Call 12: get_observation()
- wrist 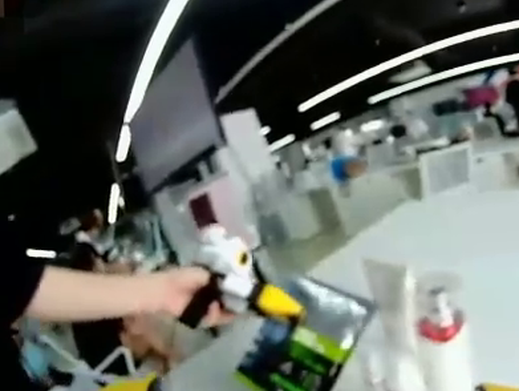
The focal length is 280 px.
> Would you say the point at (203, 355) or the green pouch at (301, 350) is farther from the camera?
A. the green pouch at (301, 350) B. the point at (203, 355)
B
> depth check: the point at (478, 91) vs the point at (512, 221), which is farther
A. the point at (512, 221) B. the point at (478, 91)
B
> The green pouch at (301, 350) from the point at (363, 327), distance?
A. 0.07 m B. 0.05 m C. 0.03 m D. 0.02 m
A
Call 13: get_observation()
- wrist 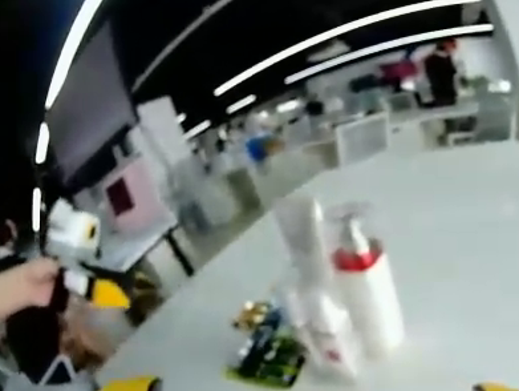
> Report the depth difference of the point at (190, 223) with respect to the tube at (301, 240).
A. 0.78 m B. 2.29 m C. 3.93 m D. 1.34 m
C
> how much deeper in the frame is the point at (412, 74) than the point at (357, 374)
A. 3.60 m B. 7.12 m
A
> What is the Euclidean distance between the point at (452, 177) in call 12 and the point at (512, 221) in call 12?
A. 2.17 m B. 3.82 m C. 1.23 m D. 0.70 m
C
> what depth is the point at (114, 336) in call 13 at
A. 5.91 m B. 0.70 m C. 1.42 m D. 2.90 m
C
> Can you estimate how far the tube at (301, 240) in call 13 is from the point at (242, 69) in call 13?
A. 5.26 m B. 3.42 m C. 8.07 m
A
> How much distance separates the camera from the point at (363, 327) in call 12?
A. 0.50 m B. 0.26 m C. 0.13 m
B
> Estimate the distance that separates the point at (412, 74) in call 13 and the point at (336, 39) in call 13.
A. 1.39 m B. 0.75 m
A
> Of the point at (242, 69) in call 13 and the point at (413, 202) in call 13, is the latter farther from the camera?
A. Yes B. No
B
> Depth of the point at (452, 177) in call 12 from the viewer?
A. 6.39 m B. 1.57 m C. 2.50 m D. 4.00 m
B
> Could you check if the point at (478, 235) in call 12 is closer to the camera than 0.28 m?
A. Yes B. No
B
